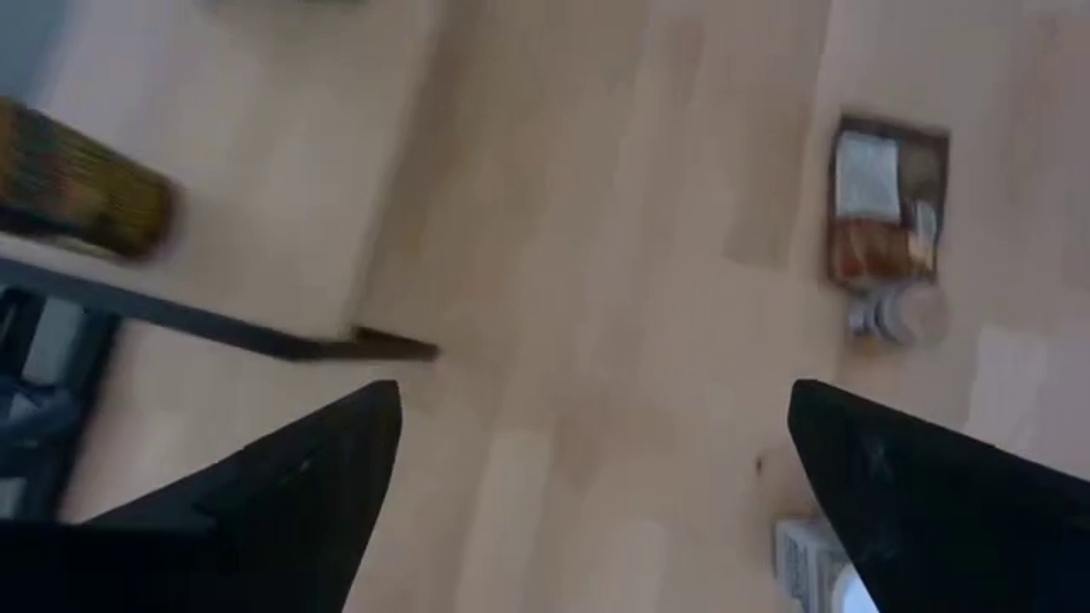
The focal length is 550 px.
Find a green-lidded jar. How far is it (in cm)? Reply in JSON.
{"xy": [86, 201], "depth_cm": 22.5}
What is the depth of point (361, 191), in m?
0.253
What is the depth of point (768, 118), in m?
0.391
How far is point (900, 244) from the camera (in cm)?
34.8
